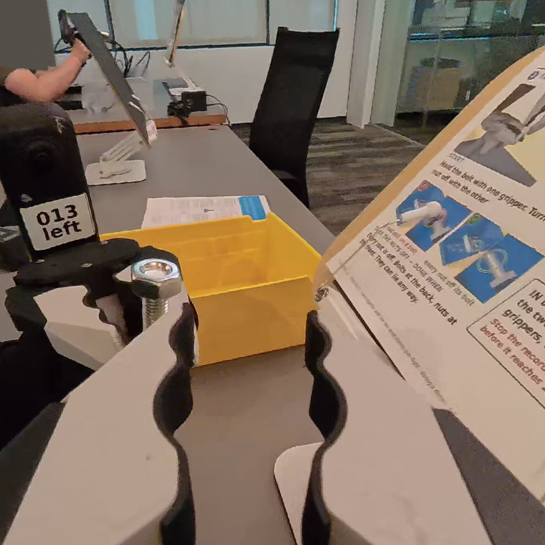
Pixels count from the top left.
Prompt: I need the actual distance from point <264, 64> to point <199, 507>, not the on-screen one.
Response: 5258 mm.

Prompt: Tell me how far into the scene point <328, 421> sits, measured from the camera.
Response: 101 mm.

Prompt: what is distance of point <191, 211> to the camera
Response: 1061 mm.

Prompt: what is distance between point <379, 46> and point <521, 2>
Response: 1316 mm.

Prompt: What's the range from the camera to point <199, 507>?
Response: 353 mm.

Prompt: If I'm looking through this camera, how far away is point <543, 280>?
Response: 232 mm.

